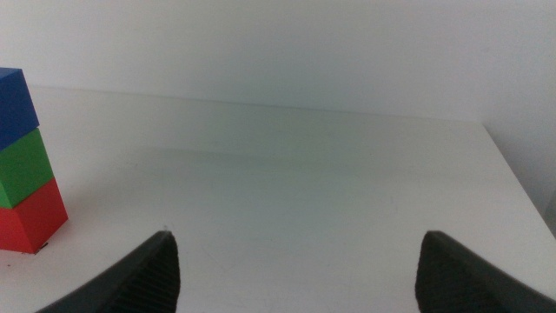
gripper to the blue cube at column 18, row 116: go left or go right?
left

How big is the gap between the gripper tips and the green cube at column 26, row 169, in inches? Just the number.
11.6

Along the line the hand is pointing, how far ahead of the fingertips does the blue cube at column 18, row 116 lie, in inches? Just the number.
7.7

